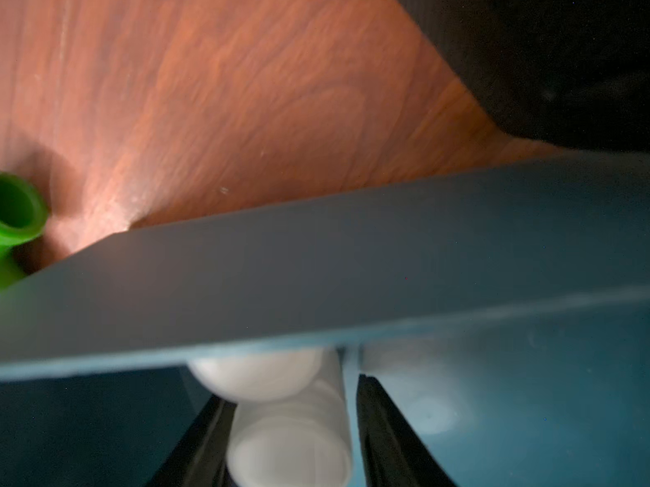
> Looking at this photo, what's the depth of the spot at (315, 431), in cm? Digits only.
6.5
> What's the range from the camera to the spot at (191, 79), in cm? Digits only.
7.2
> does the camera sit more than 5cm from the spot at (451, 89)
Yes
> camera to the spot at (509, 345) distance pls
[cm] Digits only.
10.7
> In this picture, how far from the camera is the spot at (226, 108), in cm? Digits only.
7.5
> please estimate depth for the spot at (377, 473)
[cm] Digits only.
7.6
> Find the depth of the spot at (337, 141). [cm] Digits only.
8.0
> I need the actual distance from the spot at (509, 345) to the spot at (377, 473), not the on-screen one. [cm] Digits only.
6.5
